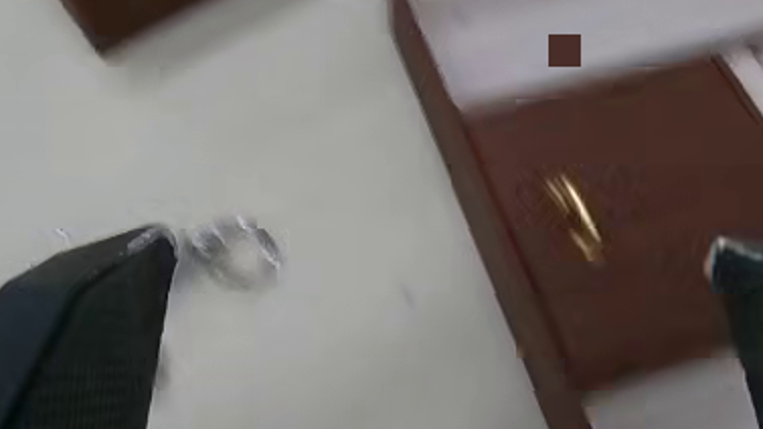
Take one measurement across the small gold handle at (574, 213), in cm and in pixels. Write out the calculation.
Actual size ~ 2.6 cm
Edge pixels: (555, 177), (600, 263)
Apparent size = sqrt((600 - 555)**2 + (263 - 177)**2) = 97 px
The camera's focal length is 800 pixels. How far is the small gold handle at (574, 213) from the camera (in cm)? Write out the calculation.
Distance from the camera = focal length * actual size / apparent size = 800 * 2.6 / 97 = 21.4 cm
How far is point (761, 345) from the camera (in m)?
0.091
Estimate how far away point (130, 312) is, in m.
0.084
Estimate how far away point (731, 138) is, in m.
0.211
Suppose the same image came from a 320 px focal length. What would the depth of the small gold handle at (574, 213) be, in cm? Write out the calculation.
Distance from the camera = focal length * actual size / apparent size = 320 * 2.6 / 97 = 8.6 cm
